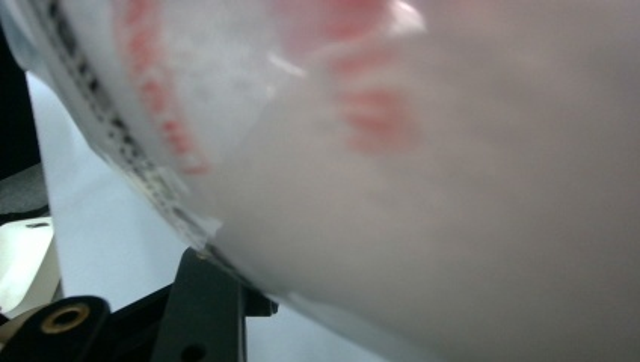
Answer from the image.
**Which one is more distant from the lens: the point at x=97, y=282 or the point at x=65, y=210?**
the point at x=65, y=210

**Which one is more distant from the lens: the point at x=40, y=299 or the point at x=184, y=340?**
the point at x=40, y=299

**Which one is more distant from the lens: the point at x=33, y=168 or the point at x=49, y=127?**
the point at x=33, y=168

**Give the depth of the point at x=210, y=290 relative to the camera. Report lengths in inches.**
about 2.5 inches

**how far the point at x=65, y=210 from the point at x=184, y=340
Report lengths in inches.**
about 7.9 inches

**How distant is the point at x=97, y=282 from the point at x=49, y=127? Report lengths in inches.**
about 6.2 inches

